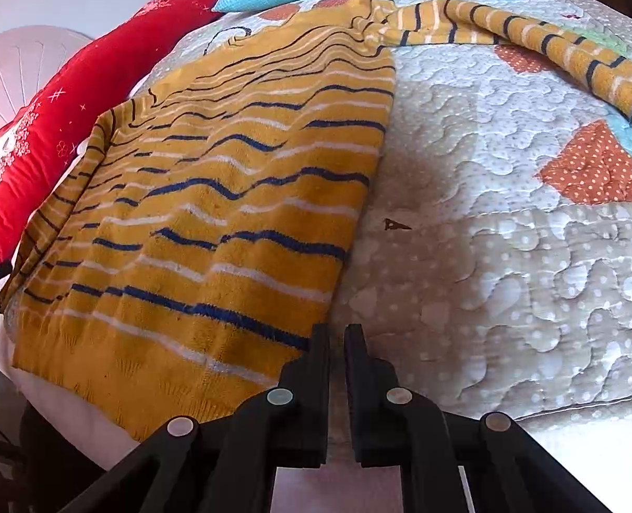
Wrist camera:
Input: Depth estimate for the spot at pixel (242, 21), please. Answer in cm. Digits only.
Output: 50.4
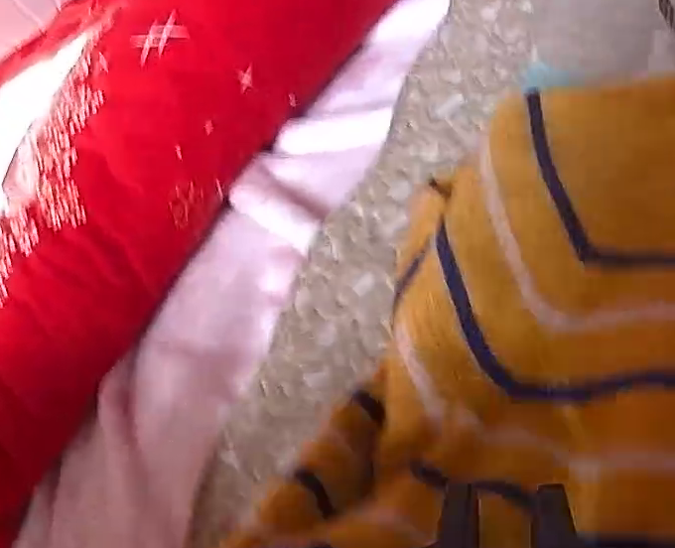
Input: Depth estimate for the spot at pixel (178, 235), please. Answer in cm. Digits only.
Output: 44.7
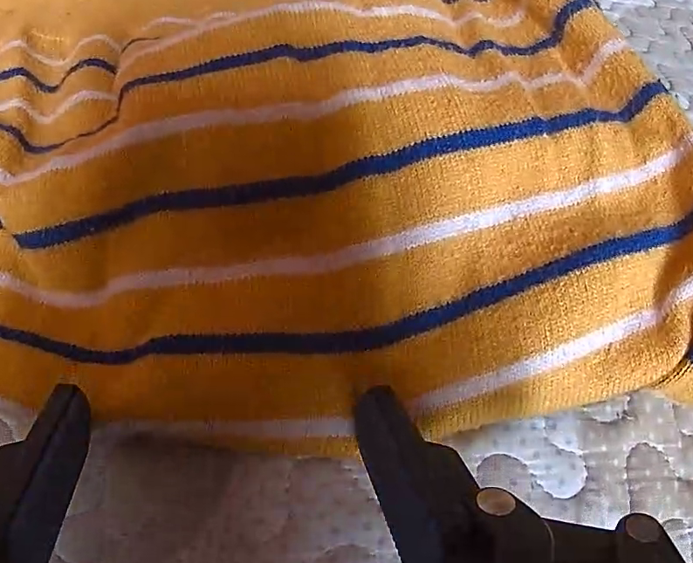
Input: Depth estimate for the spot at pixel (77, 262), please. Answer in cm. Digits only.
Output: 13.2
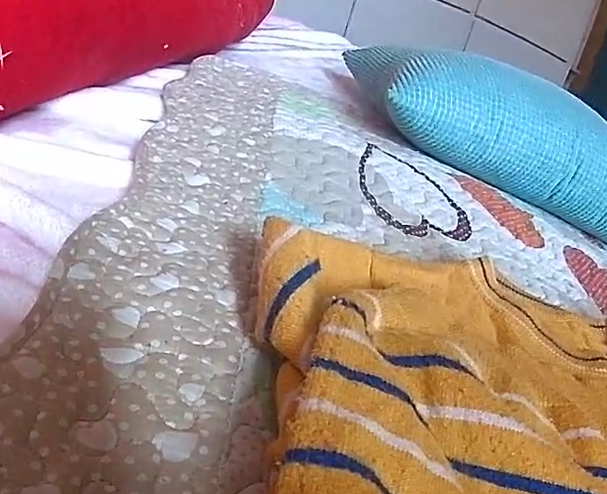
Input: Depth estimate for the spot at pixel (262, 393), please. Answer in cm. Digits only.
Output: 22.3
